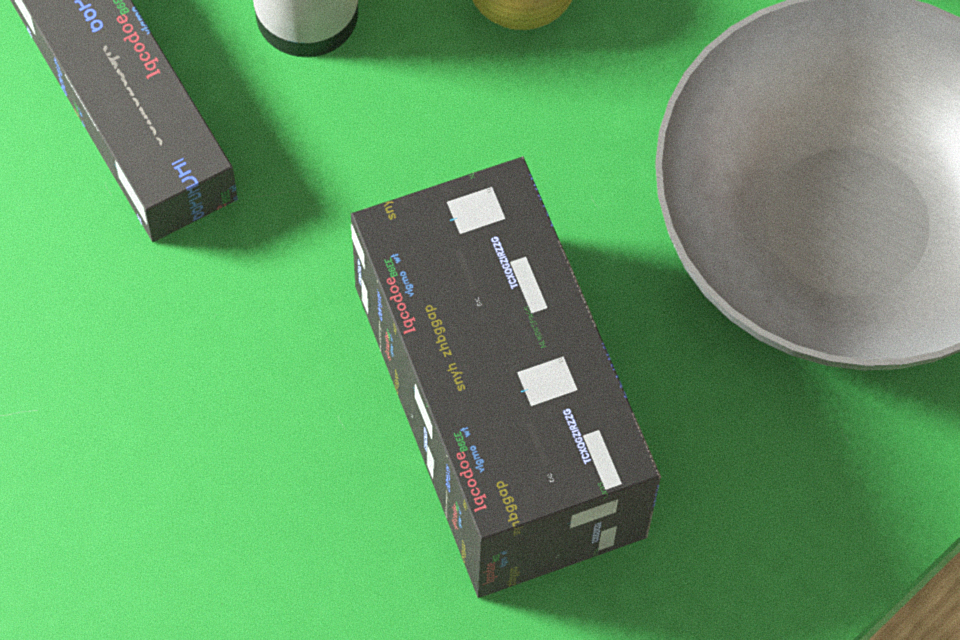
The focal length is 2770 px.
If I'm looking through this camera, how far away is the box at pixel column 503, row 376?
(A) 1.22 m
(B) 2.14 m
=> (A) 1.22 m
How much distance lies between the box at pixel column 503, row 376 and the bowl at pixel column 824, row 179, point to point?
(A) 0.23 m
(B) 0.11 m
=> (A) 0.23 m
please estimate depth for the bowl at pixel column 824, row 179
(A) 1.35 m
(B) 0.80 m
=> (A) 1.35 m
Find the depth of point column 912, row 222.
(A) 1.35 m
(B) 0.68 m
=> (A) 1.35 m
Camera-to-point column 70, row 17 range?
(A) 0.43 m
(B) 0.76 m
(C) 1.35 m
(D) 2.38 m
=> (C) 1.35 m
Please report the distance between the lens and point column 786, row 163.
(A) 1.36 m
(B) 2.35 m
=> (A) 1.36 m
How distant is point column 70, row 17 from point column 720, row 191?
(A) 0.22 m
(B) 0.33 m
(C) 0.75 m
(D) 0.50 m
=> (B) 0.33 m
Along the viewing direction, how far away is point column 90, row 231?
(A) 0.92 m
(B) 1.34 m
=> (B) 1.34 m
